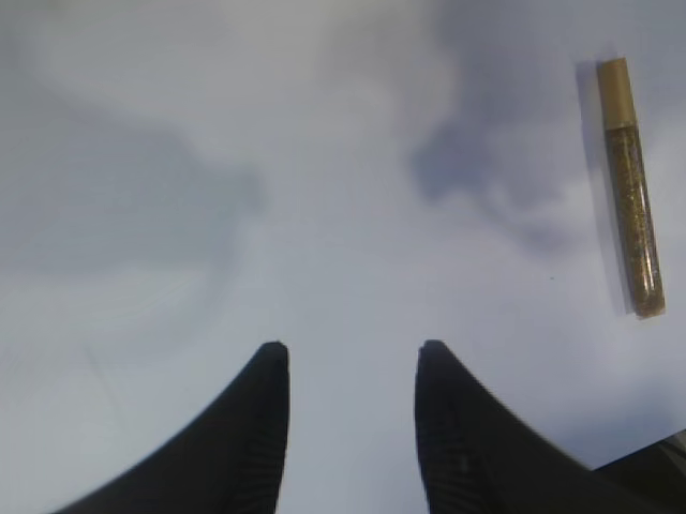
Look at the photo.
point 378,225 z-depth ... 25.2 cm.
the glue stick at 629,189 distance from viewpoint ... 25.8 cm.
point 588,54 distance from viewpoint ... 25.7 cm.
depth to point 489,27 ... 24.9 cm.
